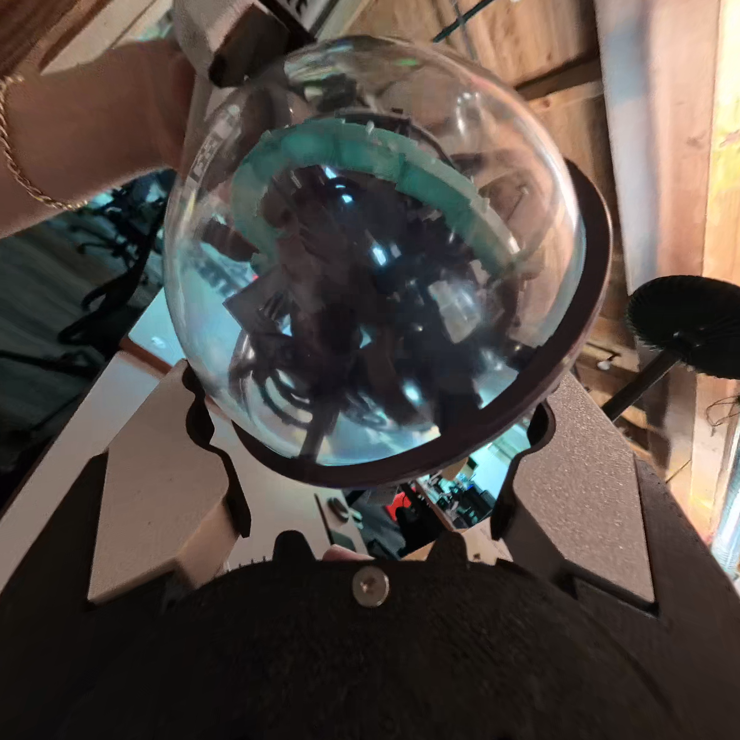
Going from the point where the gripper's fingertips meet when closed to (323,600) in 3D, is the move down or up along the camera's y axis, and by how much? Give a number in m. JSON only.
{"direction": "down", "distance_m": 0.050}

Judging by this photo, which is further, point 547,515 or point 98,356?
point 98,356

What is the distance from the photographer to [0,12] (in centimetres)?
42.8

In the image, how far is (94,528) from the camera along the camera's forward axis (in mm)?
61

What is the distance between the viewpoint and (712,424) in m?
2.583

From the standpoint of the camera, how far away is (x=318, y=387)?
8.5 centimetres

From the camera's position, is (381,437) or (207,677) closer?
(207,677)

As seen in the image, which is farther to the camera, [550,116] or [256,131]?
[550,116]

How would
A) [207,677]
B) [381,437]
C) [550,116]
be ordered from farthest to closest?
[550,116] → [381,437] → [207,677]

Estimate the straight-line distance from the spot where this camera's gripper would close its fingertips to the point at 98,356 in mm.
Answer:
2082

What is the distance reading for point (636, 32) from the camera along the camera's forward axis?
125.3cm

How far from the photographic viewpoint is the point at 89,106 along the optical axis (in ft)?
0.379

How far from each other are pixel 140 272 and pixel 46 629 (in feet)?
4.750

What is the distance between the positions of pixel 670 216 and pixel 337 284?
2506mm

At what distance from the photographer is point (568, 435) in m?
0.083

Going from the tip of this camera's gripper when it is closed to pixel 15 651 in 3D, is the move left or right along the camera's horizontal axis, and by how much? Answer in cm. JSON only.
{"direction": "left", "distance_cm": 5.2}

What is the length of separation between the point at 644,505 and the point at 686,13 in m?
2.098

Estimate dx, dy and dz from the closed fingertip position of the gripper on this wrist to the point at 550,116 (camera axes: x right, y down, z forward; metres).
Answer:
(1.408, -1.969, 2.274)

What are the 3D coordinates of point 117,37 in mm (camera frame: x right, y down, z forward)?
(-441, -581, 542)

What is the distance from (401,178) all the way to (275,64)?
4.6 centimetres

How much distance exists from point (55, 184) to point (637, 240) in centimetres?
252.8

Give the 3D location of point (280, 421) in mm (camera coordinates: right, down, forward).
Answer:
(-26, 15, 91)

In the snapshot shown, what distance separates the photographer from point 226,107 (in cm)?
8.1

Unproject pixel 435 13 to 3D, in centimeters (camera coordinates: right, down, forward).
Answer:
(53.6, -290.8, 253.4)

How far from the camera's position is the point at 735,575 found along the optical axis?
13.938ft

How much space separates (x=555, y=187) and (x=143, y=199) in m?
3.714

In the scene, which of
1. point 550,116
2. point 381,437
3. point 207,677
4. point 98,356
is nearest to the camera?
point 207,677
